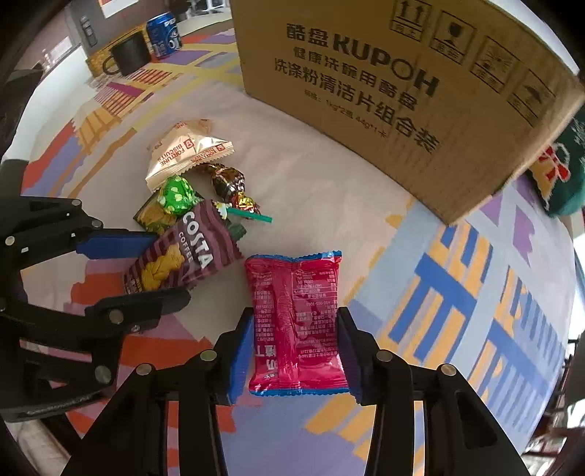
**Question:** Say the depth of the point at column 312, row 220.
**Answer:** 146 millimetres.

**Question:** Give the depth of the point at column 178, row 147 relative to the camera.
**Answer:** 128 millimetres.

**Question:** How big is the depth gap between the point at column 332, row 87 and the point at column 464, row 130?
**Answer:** 42 millimetres.

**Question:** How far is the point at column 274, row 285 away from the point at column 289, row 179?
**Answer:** 81 millimetres.

